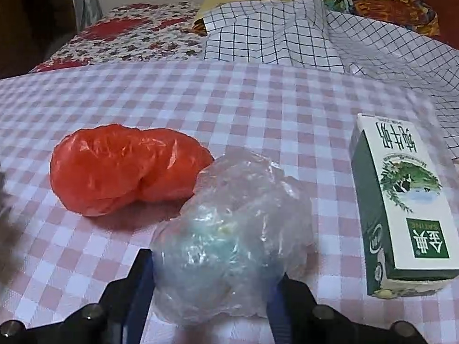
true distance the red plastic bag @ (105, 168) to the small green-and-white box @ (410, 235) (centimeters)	16.5
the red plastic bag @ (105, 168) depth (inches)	5.5
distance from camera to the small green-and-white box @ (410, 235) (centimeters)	12.1
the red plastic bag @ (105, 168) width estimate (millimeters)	42
